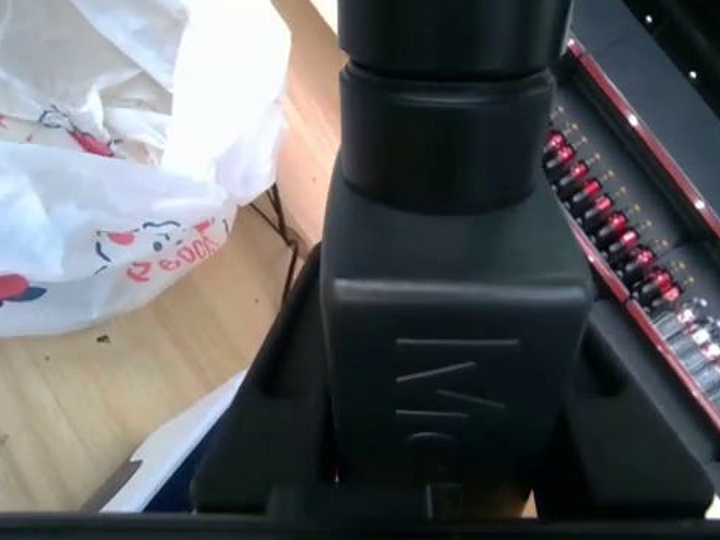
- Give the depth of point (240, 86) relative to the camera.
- 31.9 cm
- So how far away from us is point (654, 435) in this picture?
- 7.1 cm
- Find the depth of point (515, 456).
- 7.7 cm
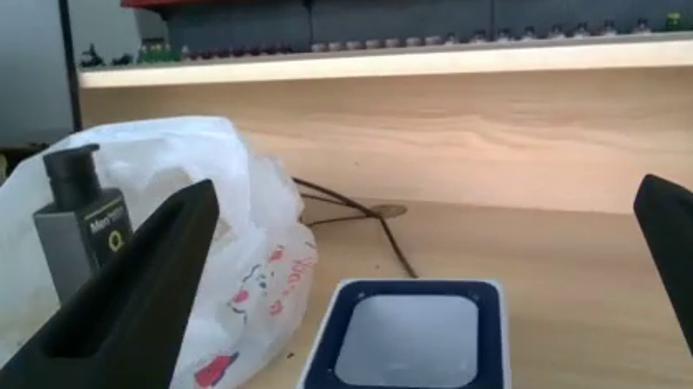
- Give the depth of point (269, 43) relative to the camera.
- 208.1 cm
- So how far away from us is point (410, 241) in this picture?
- 51.8 cm
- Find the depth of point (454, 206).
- 59.4 cm
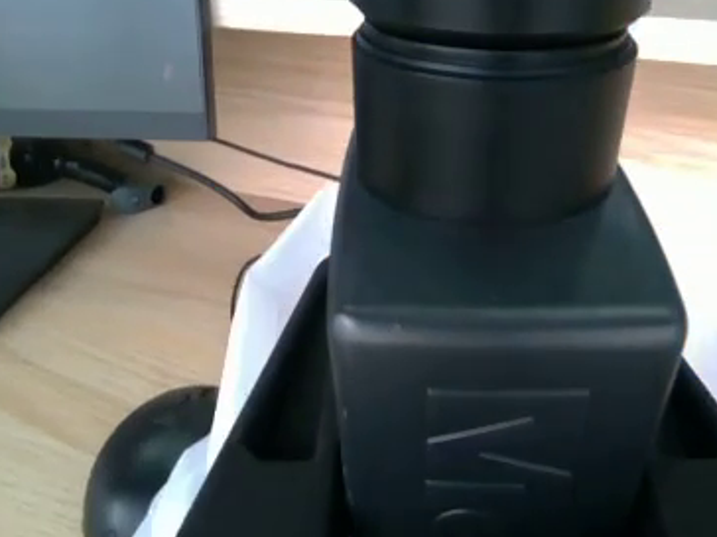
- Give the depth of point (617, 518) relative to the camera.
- 7.3 cm
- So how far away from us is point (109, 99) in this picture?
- 38.8 cm
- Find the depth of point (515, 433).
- 6.6 cm
